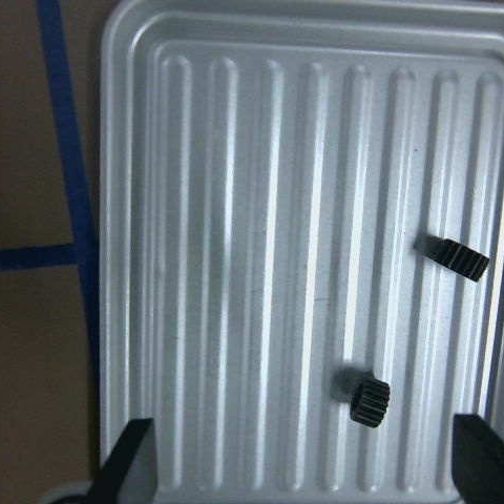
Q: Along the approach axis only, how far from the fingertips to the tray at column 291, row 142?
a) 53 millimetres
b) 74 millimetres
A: b)
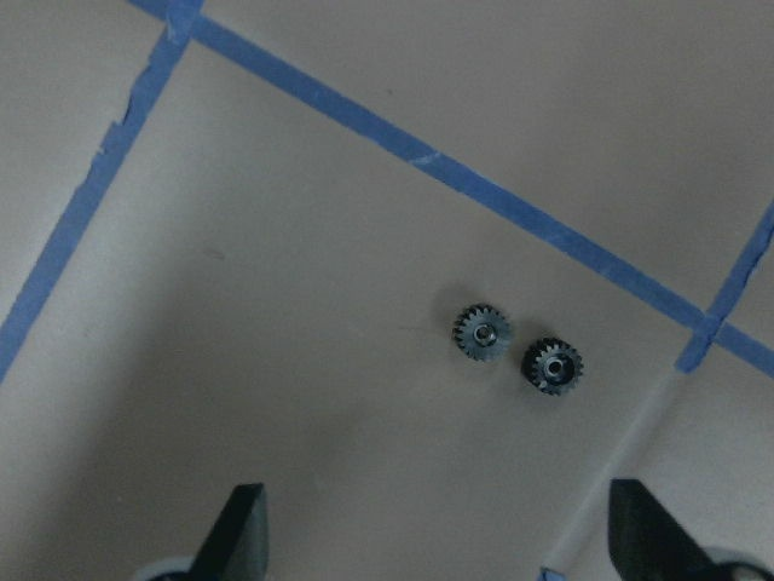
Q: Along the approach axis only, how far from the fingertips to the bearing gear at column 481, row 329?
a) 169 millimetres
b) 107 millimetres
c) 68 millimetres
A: c)
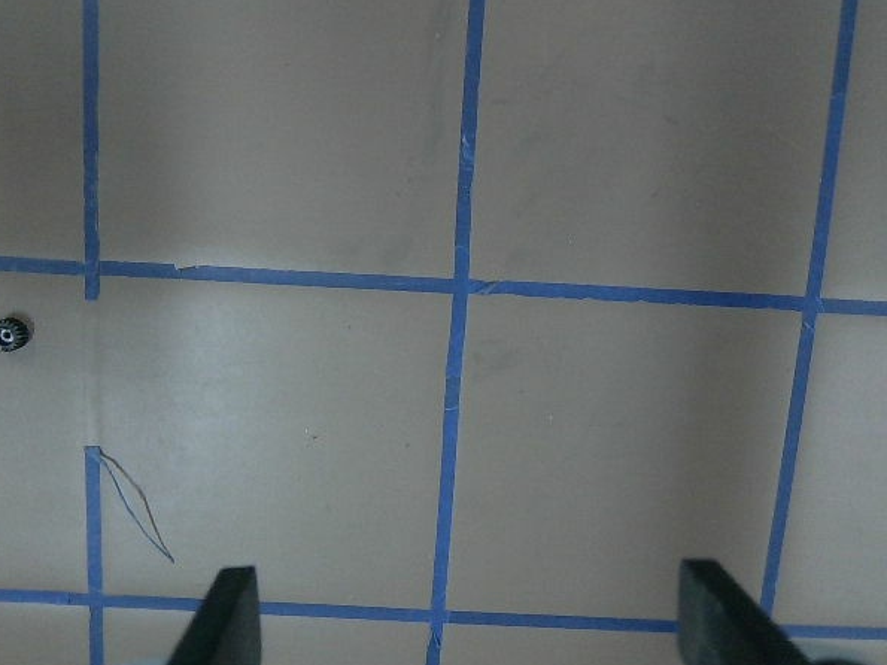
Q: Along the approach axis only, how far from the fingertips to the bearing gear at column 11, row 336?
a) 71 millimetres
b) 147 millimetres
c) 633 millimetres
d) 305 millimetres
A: d)
